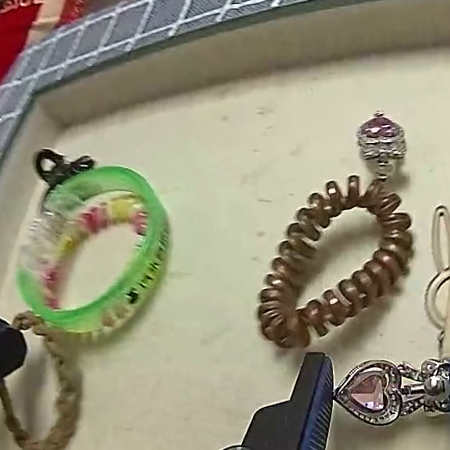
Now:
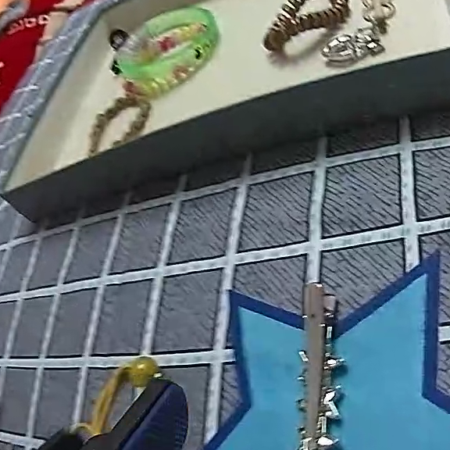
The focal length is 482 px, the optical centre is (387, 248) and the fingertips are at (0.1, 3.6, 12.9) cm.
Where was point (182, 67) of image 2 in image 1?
[114, 312]
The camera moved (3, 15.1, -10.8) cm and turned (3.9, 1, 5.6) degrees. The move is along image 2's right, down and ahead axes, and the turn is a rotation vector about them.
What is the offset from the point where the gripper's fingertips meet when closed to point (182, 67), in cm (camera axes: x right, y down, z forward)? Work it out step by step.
Same point in image 1: (114, 312)
Lens distortion: too large to triangulate
Depth ≈ 27.2 cm
Right of the camera ≈ -13.1 cm
Down from the camera ≈ -11.5 cm
From the fingertips = (right, down, depth) − fingertips = (-13.1, -11.5, 27.2) − (0.1, 3.6, 12.9) = (-13.2, -15.1, 14.3) cm
Would the fingertips close on that exact spot? no
